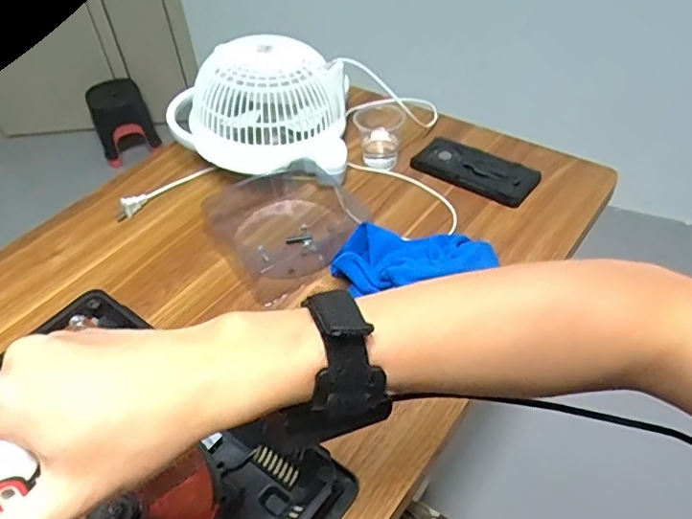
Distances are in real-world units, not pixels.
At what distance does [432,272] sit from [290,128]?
1.067ft

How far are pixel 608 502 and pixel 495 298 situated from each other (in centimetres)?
93.0

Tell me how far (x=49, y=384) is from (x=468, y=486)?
3.570 feet

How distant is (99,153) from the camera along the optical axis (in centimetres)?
260.6

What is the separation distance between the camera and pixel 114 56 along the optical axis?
2440 mm

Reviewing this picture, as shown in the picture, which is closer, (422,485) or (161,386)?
(161,386)

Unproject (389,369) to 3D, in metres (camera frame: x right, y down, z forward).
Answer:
(0.022, 0.055, 0.287)

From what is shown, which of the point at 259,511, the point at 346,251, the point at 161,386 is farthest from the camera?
the point at 346,251

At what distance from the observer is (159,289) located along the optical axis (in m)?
0.686

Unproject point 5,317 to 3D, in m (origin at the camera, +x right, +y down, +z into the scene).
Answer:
(-0.403, 0.069, 0.676)

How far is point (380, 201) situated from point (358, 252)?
0.159m

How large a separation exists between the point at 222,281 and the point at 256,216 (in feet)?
0.391

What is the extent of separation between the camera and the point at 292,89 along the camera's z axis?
0.785 meters

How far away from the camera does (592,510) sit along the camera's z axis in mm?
1048

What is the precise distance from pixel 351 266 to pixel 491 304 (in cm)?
34.5

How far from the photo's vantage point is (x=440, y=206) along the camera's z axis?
0.780 meters

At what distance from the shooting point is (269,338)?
281mm

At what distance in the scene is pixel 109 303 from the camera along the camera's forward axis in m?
0.611

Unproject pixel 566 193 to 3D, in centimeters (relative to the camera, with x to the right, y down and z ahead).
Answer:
(29.5, -8.8, 76.4)

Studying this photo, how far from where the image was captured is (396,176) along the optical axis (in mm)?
826

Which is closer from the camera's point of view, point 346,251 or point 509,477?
point 346,251

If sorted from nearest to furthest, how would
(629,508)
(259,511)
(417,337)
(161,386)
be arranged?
(161,386), (417,337), (259,511), (629,508)

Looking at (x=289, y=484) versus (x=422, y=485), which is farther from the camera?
(x=422, y=485)
